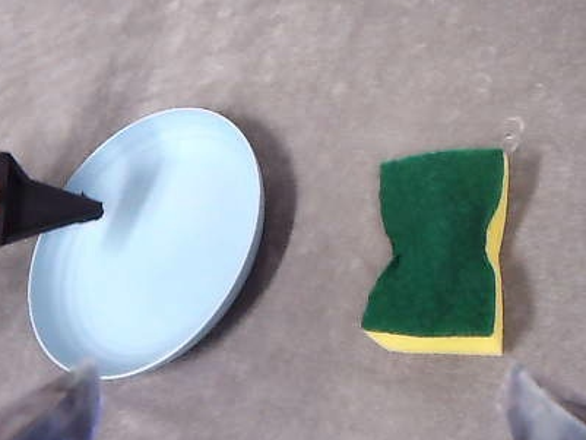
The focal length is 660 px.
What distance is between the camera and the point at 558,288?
31.9 centimetres

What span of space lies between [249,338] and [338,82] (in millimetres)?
183

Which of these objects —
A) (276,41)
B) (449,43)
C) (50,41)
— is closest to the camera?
(449,43)

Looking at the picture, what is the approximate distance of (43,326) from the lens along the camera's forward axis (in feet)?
1.503

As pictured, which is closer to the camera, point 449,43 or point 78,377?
point 78,377

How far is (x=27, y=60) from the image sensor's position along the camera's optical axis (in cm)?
68.5

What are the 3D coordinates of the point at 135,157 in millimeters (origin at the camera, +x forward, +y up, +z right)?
(514, 48, -122)

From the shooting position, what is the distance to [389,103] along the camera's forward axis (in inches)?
16.64

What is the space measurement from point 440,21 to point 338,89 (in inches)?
3.07

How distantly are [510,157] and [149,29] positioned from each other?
14.27 inches

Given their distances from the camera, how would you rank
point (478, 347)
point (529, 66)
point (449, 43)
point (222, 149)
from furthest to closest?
point (222, 149), point (449, 43), point (529, 66), point (478, 347)

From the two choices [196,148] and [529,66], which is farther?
[196,148]

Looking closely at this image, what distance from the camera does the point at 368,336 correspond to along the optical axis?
0.360 meters

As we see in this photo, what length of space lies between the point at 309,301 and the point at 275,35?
0.728 feet

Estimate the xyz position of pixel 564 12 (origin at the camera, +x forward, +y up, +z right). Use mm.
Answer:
(384, 119, 156)

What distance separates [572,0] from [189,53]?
29.7cm

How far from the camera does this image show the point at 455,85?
402 millimetres

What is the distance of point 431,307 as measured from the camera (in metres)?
0.313

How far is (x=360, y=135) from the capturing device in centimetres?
42.4

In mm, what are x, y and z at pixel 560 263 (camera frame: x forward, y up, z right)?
(324, -22, 132)

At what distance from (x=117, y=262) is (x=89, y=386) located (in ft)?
1.262

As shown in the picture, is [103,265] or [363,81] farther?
[103,265]

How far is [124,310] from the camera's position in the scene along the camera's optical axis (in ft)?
1.492
